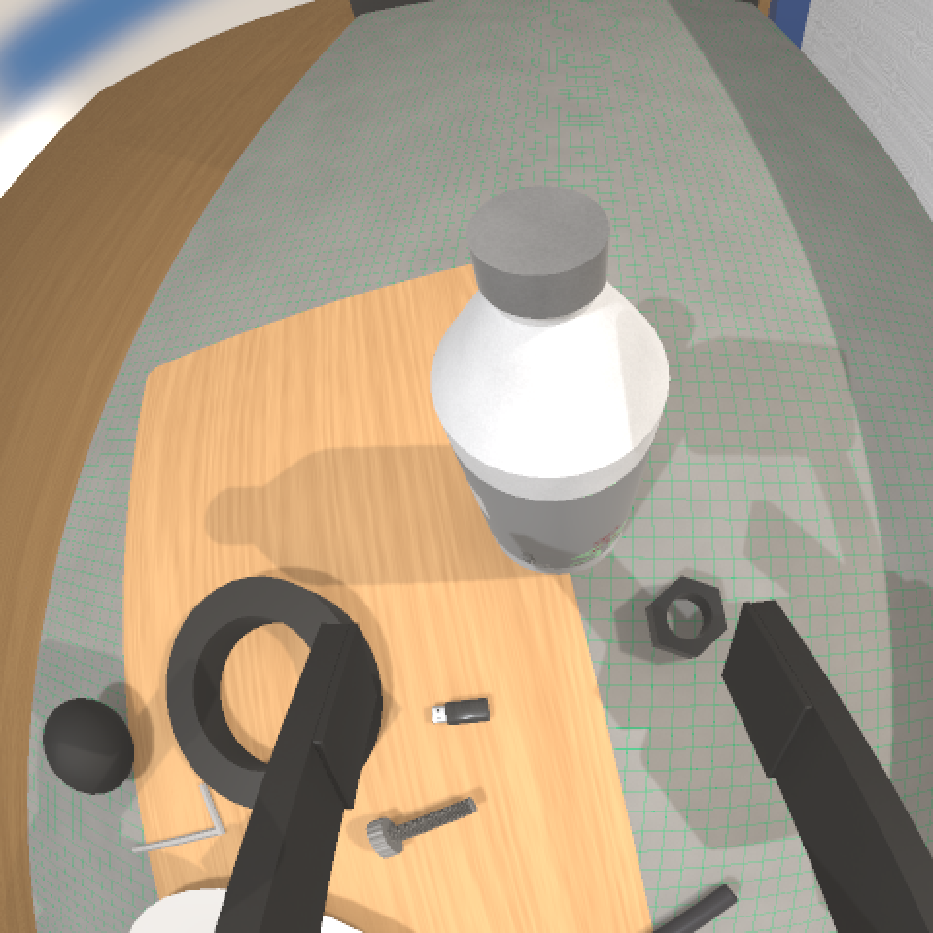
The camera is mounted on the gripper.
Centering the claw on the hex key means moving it 7.1 in left and 7.3 in down.
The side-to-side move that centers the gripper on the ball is 8.8 in left.
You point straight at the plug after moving 1.1 in left and 4.2 in down.
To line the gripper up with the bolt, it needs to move 2.3 in left.
